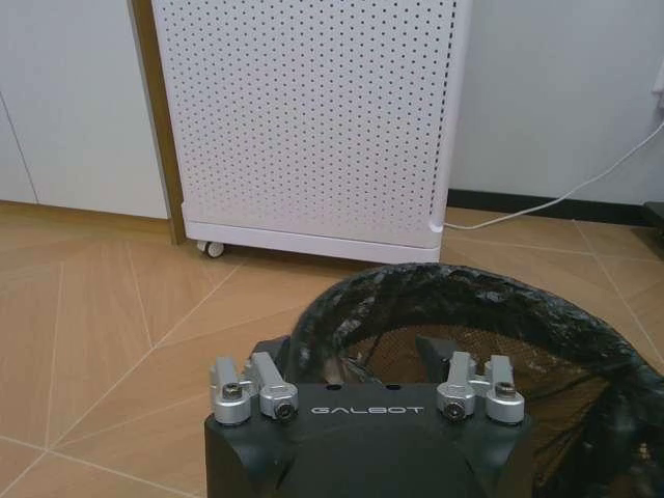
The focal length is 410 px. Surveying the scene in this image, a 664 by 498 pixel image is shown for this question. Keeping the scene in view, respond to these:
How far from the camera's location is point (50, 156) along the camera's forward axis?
3.236 ft

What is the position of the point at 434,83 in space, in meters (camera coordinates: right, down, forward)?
(0.164, -0.279, 0.657)

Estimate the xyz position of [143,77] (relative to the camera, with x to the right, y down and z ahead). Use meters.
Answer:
(-0.387, -0.366, 0.830)

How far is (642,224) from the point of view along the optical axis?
44.64 inches

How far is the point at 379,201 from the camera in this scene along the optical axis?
2.525 feet

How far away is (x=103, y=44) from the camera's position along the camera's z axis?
0.817 metres

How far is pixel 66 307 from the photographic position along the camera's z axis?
77.8 cm

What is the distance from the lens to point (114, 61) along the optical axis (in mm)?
828

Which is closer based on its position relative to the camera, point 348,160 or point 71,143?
point 348,160

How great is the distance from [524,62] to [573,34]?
0.391ft

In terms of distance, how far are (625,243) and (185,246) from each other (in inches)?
44.37

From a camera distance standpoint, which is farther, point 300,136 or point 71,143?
point 71,143

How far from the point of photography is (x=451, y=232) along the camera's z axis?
1112 mm

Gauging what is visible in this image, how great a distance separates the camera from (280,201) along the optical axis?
2.703ft

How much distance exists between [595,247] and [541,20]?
587 mm

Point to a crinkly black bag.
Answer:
(467, 296)

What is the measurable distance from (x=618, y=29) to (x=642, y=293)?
639 mm

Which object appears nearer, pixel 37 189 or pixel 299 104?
pixel 299 104
